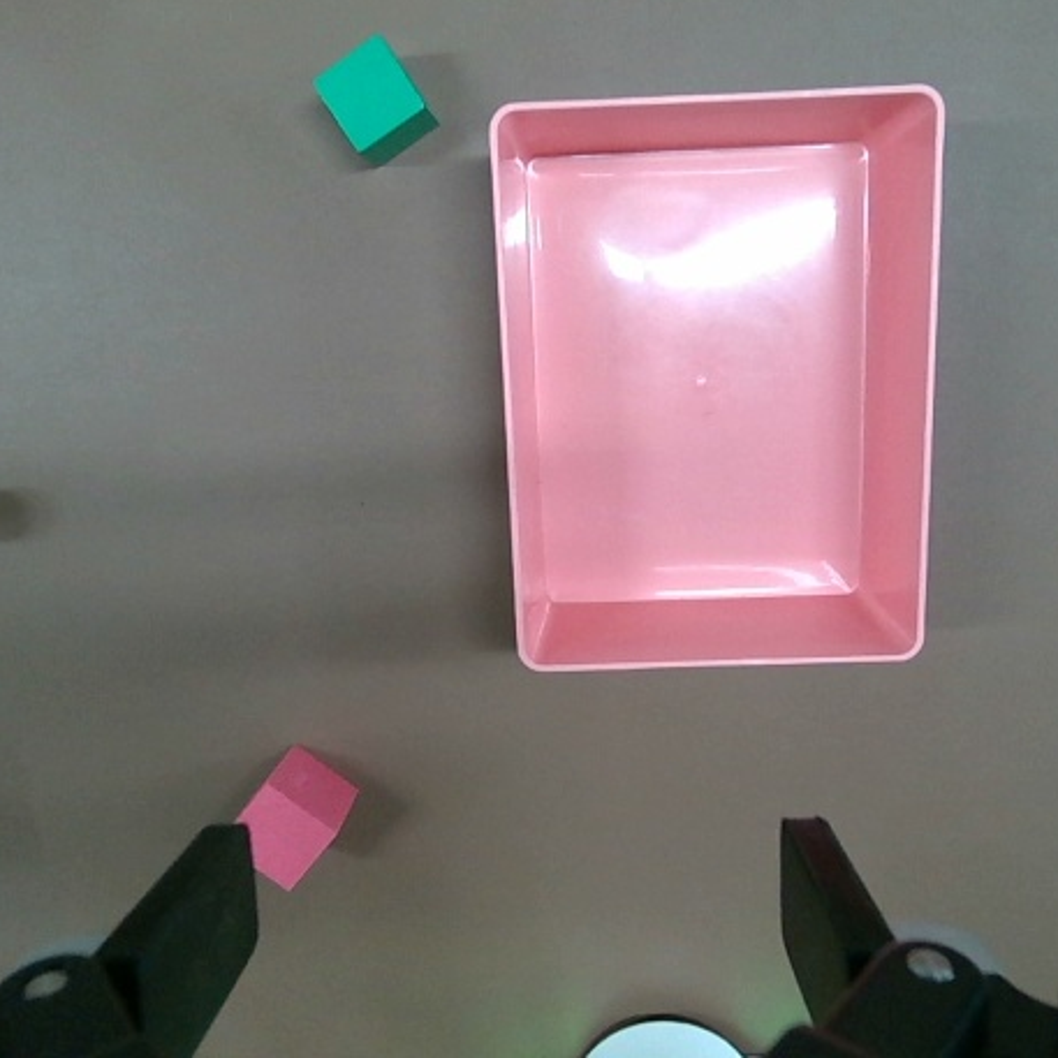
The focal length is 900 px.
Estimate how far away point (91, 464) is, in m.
0.624
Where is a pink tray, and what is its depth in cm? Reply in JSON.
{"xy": [718, 260], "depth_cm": 58.0}
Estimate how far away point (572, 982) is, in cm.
70.2
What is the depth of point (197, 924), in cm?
12.7
